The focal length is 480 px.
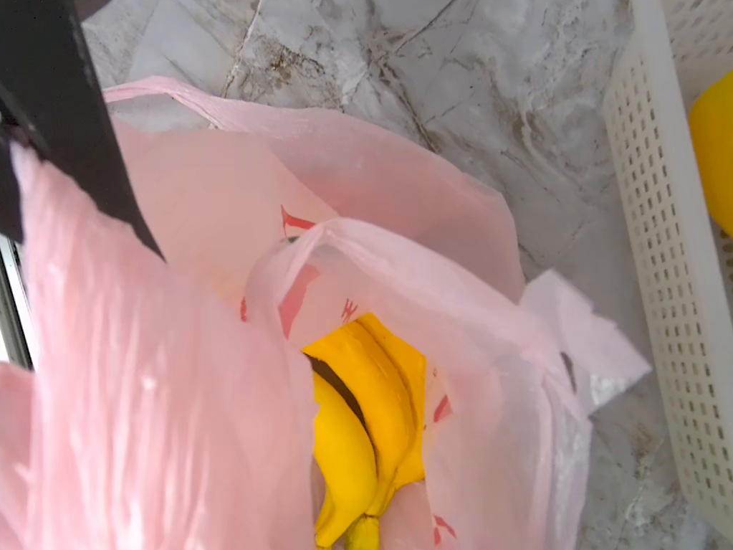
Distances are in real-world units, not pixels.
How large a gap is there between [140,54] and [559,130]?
324mm

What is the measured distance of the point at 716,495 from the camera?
0.311m

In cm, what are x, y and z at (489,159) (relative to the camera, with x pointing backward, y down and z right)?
(-38.7, -7.7, 8.4)

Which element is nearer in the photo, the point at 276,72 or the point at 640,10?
the point at 640,10

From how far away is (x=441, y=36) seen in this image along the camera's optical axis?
39.9cm

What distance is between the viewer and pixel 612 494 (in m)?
0.358

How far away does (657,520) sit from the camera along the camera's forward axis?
1.177ft

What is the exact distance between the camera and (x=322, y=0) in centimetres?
39.4

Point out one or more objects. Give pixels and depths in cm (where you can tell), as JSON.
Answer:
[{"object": "white basket", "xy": [673, 342], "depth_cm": 33.5}, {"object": "yellow banana", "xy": [376, 425]}]

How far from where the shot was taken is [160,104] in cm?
36.6

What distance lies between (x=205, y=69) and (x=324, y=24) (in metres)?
0.097

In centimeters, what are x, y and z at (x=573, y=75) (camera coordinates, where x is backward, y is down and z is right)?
(-40.4, -13.3, 14.4)

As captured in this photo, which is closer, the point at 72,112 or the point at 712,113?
the point at 72,112

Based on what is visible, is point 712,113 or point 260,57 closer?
point 712,113

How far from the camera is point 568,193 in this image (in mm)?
390

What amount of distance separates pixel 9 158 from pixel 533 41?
0.401m

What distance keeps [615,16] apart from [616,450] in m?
0.293

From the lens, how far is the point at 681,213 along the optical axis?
282 mm
